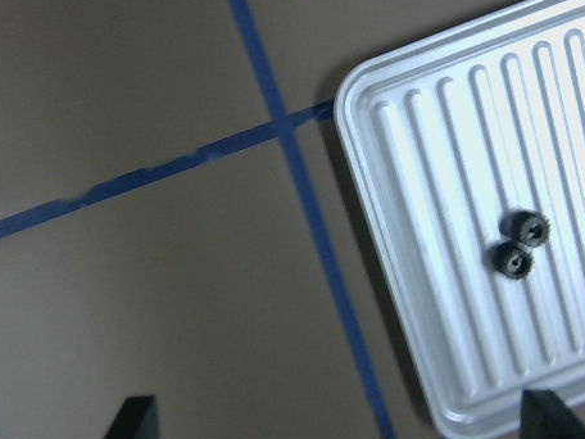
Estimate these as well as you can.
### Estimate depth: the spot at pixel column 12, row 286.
Close to 35.0 cm.

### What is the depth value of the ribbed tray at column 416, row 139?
34.9 cm from the camera.

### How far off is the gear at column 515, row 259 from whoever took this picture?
Roughly 37.2 cm.

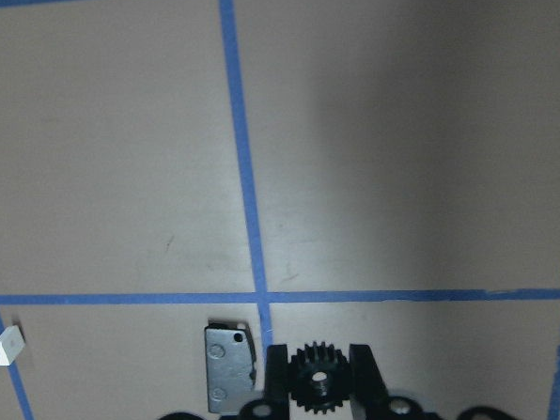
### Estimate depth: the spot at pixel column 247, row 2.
Close to 29.8 cm.

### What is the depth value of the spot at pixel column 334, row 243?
35.3 cm from the camera.

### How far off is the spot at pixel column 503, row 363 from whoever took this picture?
Roughly 37.4 cm.

